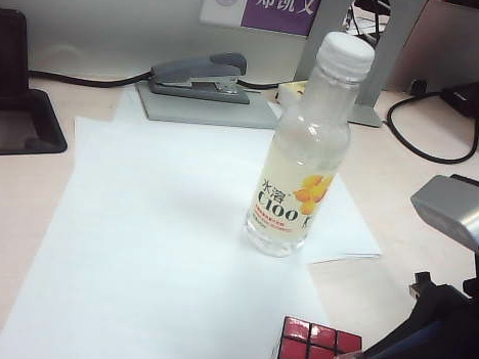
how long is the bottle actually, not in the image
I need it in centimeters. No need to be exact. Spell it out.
Twenty centimetres.
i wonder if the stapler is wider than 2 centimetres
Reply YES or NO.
YES.
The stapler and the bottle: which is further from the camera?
The stapler.
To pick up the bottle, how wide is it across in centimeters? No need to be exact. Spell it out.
Six centimetres.
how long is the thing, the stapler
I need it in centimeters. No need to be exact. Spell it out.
Eleven centimetres.
